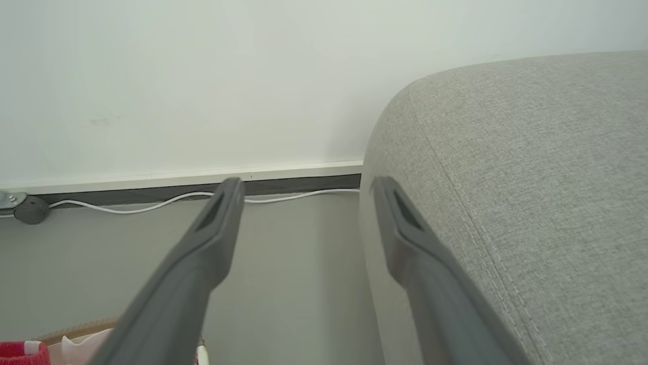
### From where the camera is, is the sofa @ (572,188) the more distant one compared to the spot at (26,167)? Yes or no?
No.

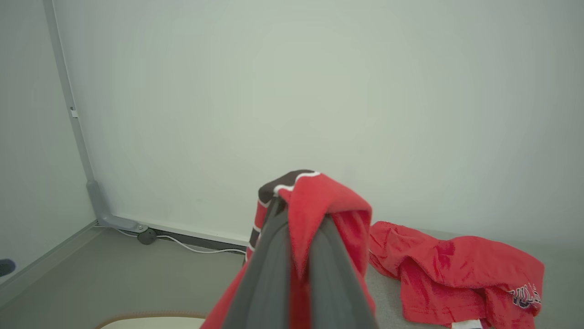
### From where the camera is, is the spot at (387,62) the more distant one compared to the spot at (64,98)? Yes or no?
No.

